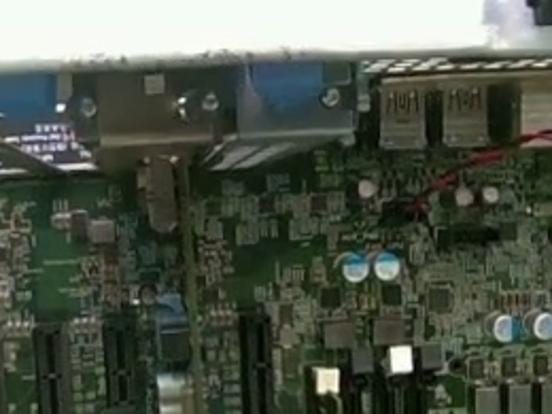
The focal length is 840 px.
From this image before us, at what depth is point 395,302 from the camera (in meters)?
0.259

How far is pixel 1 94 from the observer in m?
0.126

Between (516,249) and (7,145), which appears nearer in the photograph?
(7,145)

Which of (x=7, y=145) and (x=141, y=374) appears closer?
(x=7, y=145)

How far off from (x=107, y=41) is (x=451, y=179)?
0.566 feet

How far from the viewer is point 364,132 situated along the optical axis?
9.99 inches

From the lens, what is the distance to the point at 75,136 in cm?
14.2

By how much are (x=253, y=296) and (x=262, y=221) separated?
2.3cm

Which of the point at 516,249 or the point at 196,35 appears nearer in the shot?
the point at 196,35

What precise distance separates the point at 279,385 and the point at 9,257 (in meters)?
0.090

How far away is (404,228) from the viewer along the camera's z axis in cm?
25.8

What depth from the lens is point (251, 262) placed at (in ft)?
0.833

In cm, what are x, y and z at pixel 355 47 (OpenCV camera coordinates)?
(0.9, -1.9, 10.6)

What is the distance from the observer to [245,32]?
0.104 metres

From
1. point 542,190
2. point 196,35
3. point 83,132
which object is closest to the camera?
point 196,35

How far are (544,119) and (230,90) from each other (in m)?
0.124

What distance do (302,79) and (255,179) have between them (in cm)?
12.1

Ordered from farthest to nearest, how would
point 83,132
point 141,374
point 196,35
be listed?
point 141,374 > point 83,132 > point 196,35

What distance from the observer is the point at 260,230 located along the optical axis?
25.4 centimetres

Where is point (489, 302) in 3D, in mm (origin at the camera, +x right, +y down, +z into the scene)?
(65, 30, 264)

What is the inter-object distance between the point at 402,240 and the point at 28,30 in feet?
0.579

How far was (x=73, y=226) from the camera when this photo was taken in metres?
0.246

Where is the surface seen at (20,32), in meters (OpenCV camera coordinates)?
(-0.031, -0.021, 0.100)
